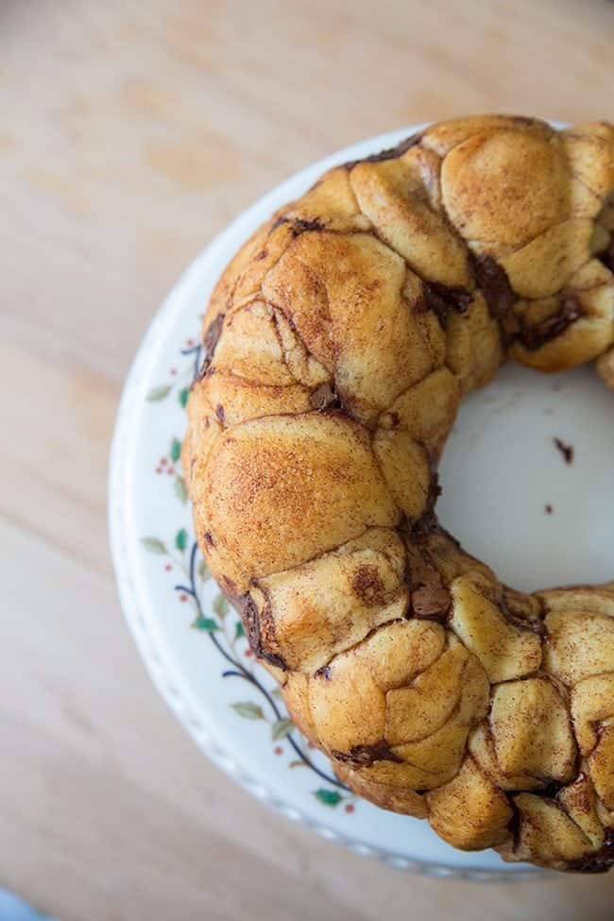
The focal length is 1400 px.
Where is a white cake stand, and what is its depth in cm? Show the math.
Position in the image: (472, 505)
Opposite edges: (200, 743), (506, 369)
Size in the image = √((506 - 200)² + (743 - 369)²) = 483 px
Physical size ≈ 17.0 cm
Depth = focal length × physical size / size in the image = 1400 × 17.0 / 483 = 49.3 cm
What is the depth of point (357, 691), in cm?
41.3
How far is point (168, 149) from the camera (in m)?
0.573
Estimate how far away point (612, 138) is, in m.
0.451
